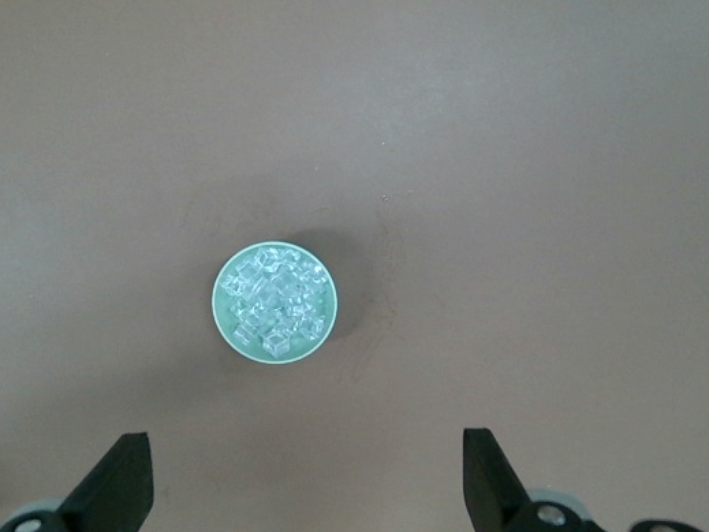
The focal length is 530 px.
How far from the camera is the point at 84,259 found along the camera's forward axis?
1.983ft

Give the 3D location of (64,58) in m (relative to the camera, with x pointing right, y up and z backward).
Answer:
(-0.320, 0.229, -0.565)

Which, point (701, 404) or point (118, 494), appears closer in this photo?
point (118, 494)

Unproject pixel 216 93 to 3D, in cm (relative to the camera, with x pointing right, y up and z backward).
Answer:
(-15.3, 19.1, -57.5)

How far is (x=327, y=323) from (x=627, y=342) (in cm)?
36.3

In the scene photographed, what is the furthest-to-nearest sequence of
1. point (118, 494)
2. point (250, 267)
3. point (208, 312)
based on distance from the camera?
1. point (208, 312)
2. point (250, 267)
3. point (118, 494)

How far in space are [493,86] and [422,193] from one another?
0.141 m

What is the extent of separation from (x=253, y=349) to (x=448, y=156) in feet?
1.002

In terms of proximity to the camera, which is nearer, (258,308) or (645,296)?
(258,308)

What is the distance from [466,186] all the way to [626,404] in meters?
0.333

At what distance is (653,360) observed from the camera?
0.643 metres

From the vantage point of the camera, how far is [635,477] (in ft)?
2.203

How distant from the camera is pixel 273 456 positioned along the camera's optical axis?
0.654 metres

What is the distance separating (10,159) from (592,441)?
0.765 m

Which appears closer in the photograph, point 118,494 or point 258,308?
point 118,494

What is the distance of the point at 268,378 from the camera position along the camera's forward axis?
0.635 m

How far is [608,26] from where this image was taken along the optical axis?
1.879ft

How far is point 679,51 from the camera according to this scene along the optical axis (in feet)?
1.901

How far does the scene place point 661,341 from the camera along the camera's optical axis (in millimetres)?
639

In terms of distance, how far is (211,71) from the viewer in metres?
0.571

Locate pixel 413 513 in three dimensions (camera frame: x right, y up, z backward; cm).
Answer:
(7.3, -31.0, -67.3)

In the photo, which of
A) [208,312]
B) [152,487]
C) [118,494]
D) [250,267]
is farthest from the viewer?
[208,312]

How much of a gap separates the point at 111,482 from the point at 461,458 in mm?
599
